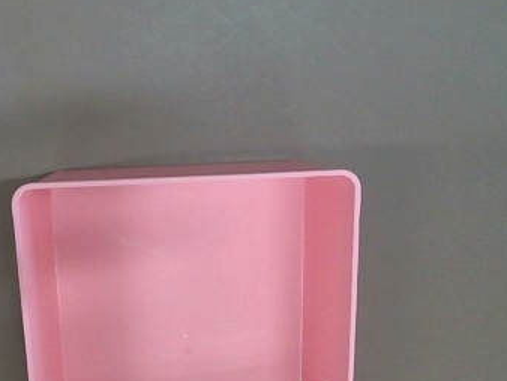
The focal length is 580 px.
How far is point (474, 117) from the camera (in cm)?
49.5
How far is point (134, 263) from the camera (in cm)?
50.6
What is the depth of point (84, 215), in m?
0.494
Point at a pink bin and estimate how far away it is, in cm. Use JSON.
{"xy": [189, 290], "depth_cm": 51.5}
